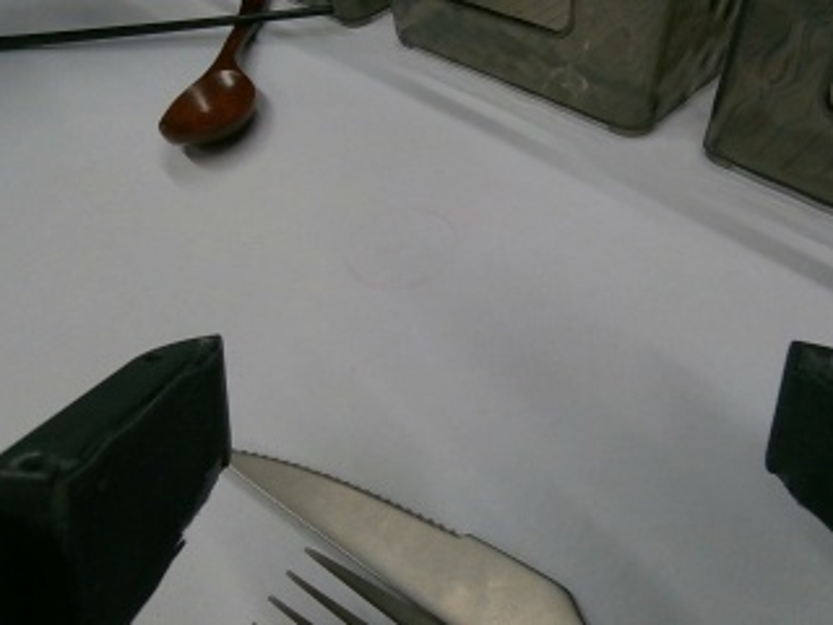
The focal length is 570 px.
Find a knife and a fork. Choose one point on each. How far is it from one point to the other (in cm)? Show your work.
Knife: at (409, 548), depth ≈ 13.2 cm
Fork: at (321, 600), depth ≈ 12.7 cm
Offset across the image ≈ 2.2 cm
Depth offset = 13.2 − 12.7 = 0.5 cm
Total distance = √(offset across the image² + depth offset²) = √(2.2² + 0.5²) = 2.3 cm
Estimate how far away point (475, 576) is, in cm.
12.6
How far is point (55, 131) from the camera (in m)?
0.278
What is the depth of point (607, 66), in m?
0.208
